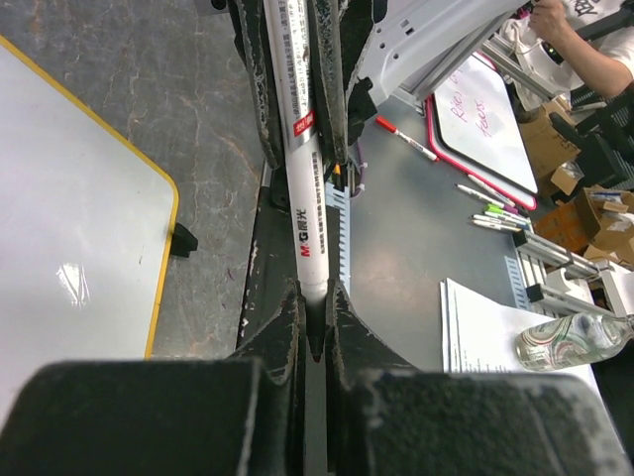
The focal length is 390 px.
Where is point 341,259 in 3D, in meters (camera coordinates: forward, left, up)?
(0.490, -0.023, -0.026)

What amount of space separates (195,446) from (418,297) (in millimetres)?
526

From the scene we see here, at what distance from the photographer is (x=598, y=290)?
850 millimetres

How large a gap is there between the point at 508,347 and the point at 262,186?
0.437 metres

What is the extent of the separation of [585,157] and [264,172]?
3289mm

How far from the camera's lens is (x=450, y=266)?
0.603 metres

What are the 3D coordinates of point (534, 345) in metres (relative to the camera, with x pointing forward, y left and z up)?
(0.570, -0.312, -0.158)

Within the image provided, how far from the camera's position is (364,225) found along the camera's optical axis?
540 millimetres

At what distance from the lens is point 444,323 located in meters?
0.535

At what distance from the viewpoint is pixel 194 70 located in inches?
19.90

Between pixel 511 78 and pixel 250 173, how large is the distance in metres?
1.106

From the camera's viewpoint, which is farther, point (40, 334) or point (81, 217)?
point (81, 217)

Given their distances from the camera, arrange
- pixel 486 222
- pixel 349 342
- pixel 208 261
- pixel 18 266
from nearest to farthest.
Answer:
pixel 349 342 → pixel 18 266 → pixel 208 261 → pixel 486 222

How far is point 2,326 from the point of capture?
0.214m

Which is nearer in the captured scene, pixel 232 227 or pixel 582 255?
pixel 232 227

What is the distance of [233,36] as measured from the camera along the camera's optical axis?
0.581m

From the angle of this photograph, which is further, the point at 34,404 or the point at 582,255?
the point at 582,255

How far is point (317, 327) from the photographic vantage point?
0.130m

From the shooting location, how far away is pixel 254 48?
10.3cm

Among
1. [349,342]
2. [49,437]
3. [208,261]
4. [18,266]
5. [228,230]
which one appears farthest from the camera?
[228,230]

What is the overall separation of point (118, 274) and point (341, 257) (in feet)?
0.872

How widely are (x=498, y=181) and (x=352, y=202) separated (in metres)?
0.413

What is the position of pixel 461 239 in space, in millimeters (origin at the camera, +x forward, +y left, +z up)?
(651, -231, -1)
